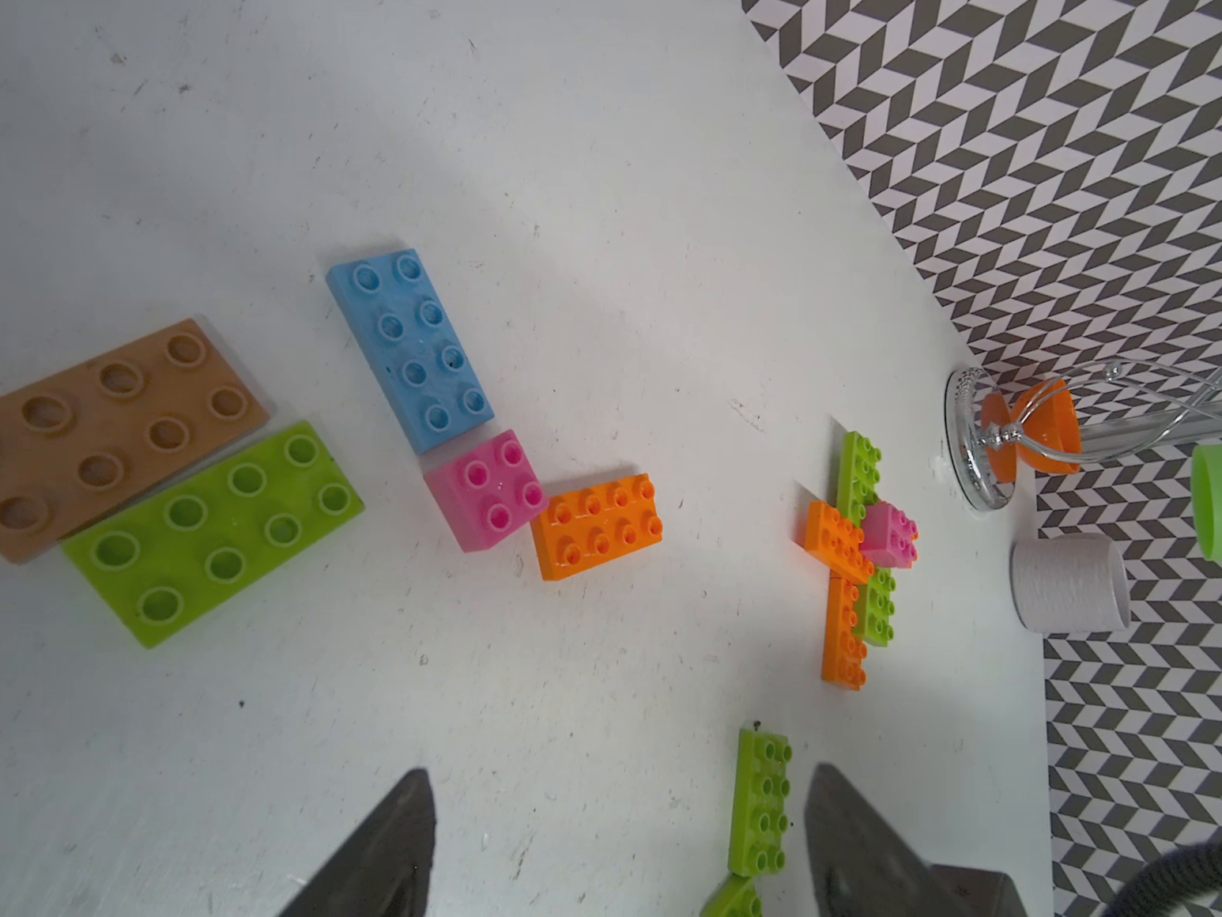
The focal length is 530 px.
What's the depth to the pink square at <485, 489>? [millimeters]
approximately 197 millimeters

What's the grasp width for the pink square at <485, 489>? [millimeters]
approximately 38 millimeters

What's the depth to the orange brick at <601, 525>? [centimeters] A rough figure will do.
approximately 24 centimeters

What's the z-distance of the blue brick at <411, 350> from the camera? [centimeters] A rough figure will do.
approximately 20 centimeters

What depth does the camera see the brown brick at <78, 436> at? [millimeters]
approximately 138 millimeters

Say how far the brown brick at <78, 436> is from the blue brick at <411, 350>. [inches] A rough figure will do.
approximately 4 inches

